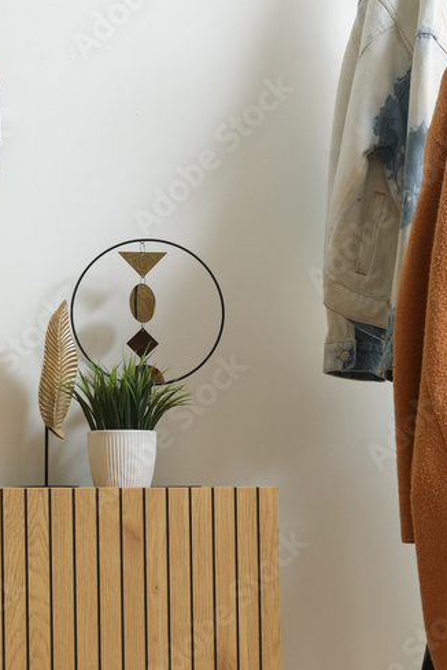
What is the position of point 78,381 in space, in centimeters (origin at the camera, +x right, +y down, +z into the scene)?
(-23, 8, 191)

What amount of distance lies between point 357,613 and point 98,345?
63 centimetres

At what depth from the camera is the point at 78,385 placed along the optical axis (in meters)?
1.90

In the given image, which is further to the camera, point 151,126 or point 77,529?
point 151,126

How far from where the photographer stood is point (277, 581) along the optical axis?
160 cm

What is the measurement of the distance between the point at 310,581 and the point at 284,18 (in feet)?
3.26

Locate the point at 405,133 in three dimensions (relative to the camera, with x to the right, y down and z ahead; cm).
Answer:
(29, -32, 189)

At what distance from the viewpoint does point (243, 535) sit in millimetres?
1617

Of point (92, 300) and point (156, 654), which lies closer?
point (156, 654)

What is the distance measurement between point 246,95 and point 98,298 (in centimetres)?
46

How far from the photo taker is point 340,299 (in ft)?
6.11

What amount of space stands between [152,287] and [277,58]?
1.57 ft

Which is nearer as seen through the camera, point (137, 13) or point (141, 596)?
point (141, 596)

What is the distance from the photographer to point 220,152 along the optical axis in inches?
81.1

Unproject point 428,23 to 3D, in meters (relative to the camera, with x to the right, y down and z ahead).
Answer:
(0.32, -0.48, 1.86)

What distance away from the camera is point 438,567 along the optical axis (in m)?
1.47

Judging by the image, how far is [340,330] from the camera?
6.13 ft

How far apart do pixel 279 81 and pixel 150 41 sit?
0.76 ft

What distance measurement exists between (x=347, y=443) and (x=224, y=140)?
568 mm

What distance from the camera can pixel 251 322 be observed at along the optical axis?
202 cm

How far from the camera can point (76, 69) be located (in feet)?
6.65
